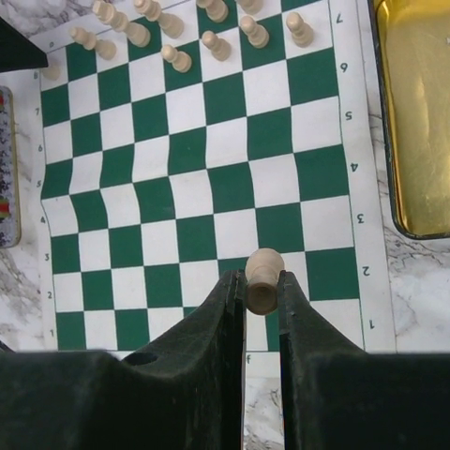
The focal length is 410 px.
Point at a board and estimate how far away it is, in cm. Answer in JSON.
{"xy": [204, 164], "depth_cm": 33.4}
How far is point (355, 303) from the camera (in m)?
0.290
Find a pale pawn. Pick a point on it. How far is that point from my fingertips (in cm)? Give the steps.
Where the fingertips would meet: pixel (263, 279), depth ~ 14.9 cm
Pale pawn: pixel (218, 46), depth ~ 31.5 cm
Forward = object depth - fingertip depth = 31.5 - 14.9 = 16.6 cm
Right of the fingertips ~ -4.0 cm
Down from the fingertips ~ -16.0 cm
Straight-line distance = sqrt(forward**2 + right**2 + down**2) = sqrt(16.6**2 + (-4.0)**2 + (-16.0)**2) = 23.4 cm
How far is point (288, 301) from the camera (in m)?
0.108
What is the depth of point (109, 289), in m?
0.370
